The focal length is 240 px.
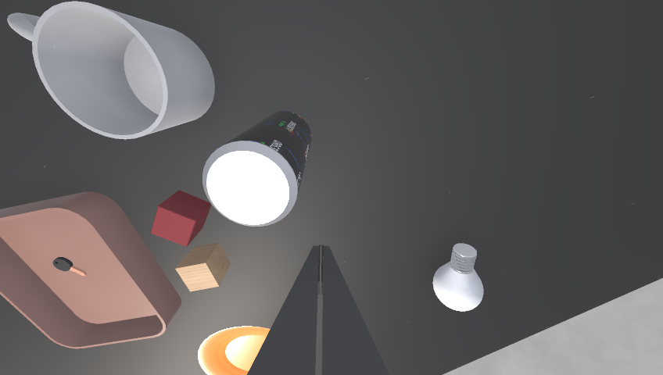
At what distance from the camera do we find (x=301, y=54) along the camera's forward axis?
22.1 cm

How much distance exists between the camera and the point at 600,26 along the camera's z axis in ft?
0.702

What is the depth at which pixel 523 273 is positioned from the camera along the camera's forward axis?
33.7 centimetres

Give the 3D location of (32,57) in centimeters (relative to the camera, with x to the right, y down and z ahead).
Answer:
(-27.6, -12.0, 21.9)

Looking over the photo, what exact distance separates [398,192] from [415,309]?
20.8 cm

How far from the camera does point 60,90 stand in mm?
168

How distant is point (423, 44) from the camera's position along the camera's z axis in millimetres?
218

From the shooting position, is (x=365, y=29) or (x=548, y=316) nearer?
(x=365, y=29)

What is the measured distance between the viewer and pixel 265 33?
214 millimetres

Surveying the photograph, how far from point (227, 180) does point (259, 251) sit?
21.1cm

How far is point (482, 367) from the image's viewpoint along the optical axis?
1.489ft

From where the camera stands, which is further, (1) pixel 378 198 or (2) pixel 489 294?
(2) pixel 489 294

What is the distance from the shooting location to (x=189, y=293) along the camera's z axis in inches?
13.64

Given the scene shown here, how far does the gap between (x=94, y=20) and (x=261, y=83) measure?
11.9 cm

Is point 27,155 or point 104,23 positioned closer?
point 104,23

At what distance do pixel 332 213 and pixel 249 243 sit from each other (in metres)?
0.118

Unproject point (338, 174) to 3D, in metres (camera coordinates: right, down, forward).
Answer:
(0.008, -0.015, 0.271)
